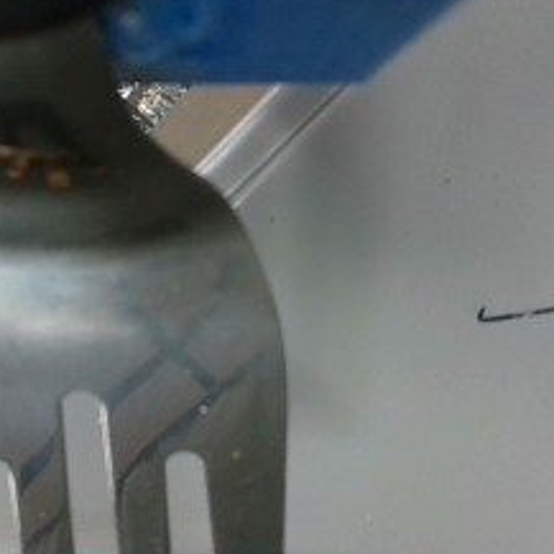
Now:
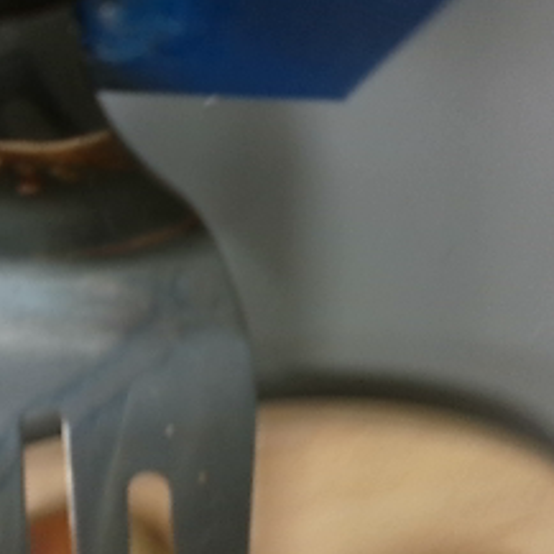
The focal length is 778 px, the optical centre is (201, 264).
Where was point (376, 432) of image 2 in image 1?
out of view
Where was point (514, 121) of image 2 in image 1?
[314, 432]
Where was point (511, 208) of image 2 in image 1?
[318, 480]
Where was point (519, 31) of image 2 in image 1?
[311, 384]
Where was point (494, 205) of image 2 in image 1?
[305, 479]
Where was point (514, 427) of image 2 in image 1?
out of view
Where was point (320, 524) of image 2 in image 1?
out of view
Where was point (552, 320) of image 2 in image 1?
[356, 542]
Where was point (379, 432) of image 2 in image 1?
out of view
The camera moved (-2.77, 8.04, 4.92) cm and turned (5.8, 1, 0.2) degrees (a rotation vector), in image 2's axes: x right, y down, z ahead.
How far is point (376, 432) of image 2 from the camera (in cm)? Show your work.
Same point in image 1: out of view, so can't triangulate
Depth by eye ≈ 12.9 cm
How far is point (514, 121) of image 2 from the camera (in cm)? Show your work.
Same point in image 1: (314, 432)
Lens distortion: small
With the camera's turn undone = (314, 432) rotated by (-5.8, -1, -0.2) degrees = (304, 516)
Shift in y = 516 − 121 = 395 px
Pixels from centre = 516 − 264 = 252 px
Depth = (focal length × move down − pixels from centre × move ahead) ÷ shift = (778 × 8.04 − 252 × 4.92) ÷ 395 = (6255.12 − 1239.84) ÷ 395 = 5015.28 ÷ 395 = 12.7 cm
